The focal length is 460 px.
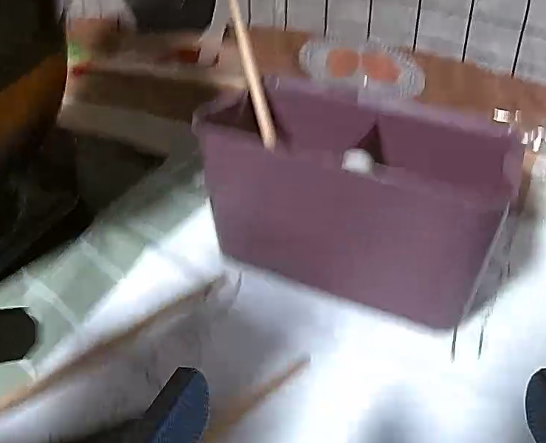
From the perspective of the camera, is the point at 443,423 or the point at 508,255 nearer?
the point at 443,423

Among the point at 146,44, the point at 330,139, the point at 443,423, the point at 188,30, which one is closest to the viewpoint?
the point at 443,423

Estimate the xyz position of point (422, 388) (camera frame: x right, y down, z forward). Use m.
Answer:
(0.081, 0.094, 0.231)

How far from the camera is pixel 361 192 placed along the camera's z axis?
22.5 centimetres

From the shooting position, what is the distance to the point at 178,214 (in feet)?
1.188

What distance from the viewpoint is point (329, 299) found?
288 millimetres

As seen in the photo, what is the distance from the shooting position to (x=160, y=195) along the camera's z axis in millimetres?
377

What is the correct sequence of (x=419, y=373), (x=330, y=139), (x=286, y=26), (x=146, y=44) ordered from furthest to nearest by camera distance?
(x=146, y=44)
(x=286, y=26)
(x=330, y=139)
(x=419, y=373)

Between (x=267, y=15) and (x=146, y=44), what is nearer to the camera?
(x=267, y=15)

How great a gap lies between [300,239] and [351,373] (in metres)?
0.084

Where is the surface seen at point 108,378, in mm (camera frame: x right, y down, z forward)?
(-103, 91, 251)

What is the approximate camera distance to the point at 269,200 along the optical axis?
26.2cm

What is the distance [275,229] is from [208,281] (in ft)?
0.217

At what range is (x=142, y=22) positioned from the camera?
1.566 ft

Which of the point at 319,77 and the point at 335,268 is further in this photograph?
the point at 319,77

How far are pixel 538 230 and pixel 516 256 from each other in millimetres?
42

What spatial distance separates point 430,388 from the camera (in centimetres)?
23.1

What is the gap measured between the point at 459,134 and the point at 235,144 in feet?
0.440

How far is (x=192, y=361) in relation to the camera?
25.8cm

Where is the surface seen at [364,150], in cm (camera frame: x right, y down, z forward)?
(5.7, -4.6, 28.2)

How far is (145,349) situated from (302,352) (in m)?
0.097

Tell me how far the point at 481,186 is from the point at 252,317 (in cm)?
16.5

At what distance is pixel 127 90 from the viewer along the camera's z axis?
53.8 cm
